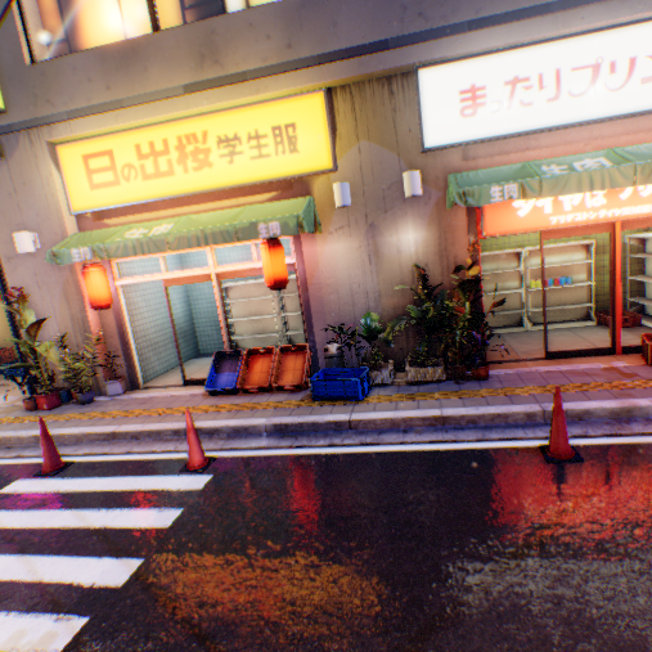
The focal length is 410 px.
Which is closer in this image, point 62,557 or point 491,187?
point 62,557

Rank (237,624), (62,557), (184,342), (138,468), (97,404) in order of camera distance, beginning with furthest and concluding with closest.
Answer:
1. (184,342)
2. (97,404)
3. (138,468)
4. (62,557)
5. (237,624)

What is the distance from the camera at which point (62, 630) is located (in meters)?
3.46

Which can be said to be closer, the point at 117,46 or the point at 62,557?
the point at 62,557

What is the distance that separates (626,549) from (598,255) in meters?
8.36

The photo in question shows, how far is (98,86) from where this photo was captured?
8028 mm

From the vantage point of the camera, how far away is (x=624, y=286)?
9672 mm

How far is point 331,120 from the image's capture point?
7.42 meters

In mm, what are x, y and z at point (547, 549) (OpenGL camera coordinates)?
(1913, -1928, -3454)

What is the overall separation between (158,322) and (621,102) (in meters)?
10.6

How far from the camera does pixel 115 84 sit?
7.95m

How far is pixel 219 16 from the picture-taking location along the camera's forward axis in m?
7.88

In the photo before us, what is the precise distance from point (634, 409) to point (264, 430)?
17.4 feet

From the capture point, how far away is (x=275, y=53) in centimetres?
721

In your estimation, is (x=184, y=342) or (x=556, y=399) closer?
(x=556, y=399)

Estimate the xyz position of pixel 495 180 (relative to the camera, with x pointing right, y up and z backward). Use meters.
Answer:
(2.82, 2.40, -6.67)

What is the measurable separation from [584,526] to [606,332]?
667 centimetres

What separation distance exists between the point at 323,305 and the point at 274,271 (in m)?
1.17

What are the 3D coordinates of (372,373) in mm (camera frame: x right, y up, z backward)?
(863, -868, -7466)

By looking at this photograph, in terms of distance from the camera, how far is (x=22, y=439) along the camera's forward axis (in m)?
7.70

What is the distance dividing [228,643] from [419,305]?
19.8ft

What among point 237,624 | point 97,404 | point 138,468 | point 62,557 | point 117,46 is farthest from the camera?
point 97,404

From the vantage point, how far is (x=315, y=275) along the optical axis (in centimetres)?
814
